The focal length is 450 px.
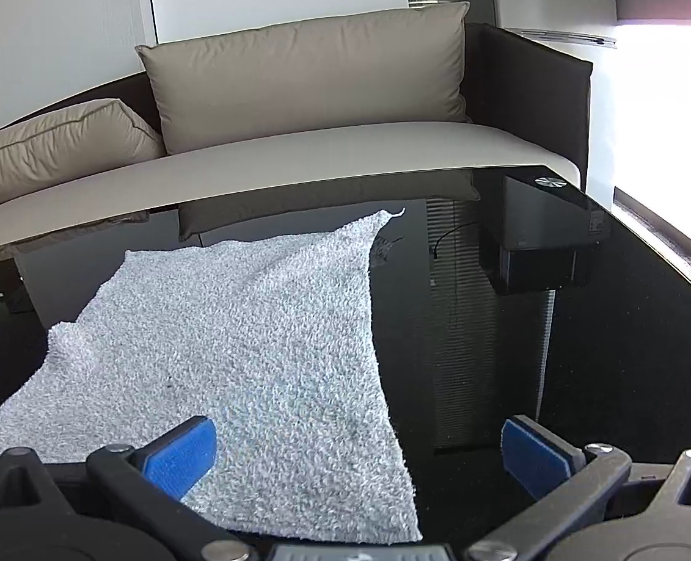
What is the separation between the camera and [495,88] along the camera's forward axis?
1.146 meters

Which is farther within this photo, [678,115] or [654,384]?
[678,115]

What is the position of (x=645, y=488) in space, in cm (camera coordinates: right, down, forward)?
(6.1, 4.1, 7.0)

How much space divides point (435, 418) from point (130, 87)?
152.1cm

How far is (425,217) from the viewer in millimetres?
428

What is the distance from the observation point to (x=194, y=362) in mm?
262

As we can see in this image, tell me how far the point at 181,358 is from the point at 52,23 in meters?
1.818

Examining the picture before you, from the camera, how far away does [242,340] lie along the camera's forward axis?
10.85 inches

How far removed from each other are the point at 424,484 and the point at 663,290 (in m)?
0.236

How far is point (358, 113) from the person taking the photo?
1.192m

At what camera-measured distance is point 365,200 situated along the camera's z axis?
0.493m

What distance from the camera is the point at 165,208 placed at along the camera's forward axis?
1.943 ft

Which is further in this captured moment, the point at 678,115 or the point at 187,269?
the point at 678,115

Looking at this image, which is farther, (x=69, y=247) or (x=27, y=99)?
(x=27, y=99)

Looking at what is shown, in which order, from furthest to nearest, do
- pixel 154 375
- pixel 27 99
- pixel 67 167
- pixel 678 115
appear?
pixel 27 99 → pixel 67 167 → pixel 678 115 → pixel 154 375

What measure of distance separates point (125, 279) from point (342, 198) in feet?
0.820

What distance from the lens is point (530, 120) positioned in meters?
0.948

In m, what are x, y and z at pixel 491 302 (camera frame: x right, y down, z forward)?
(0.095, 0.013, 0.286)

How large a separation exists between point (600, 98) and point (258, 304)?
1.492 meters

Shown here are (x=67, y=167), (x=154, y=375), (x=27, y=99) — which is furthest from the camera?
(x=27, y=99)

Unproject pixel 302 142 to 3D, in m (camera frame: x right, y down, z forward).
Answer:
(-0.102, -0.329, 1.045)

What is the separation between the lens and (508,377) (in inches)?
8.70

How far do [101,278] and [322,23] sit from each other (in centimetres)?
103.7
